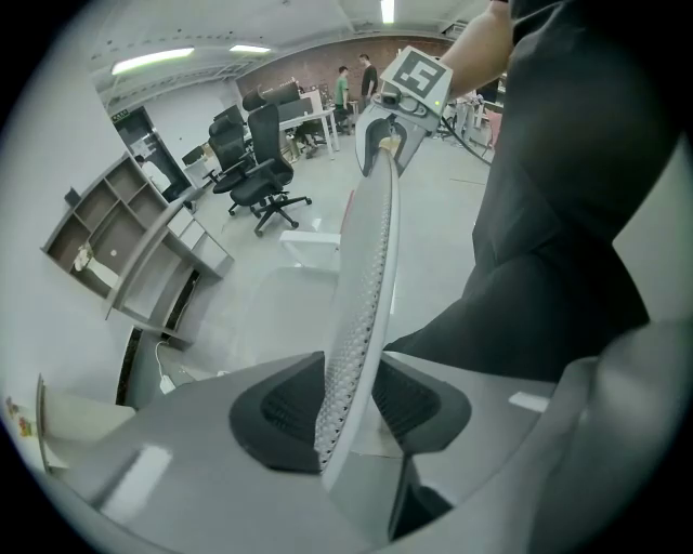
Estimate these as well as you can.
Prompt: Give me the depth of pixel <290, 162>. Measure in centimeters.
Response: 250.9

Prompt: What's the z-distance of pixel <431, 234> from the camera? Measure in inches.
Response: 48.1

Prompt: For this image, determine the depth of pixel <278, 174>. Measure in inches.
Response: 47.3

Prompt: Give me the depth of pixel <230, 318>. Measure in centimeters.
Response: 107.1

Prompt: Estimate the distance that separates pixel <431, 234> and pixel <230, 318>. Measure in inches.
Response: 67.8

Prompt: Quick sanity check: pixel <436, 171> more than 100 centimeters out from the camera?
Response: yes

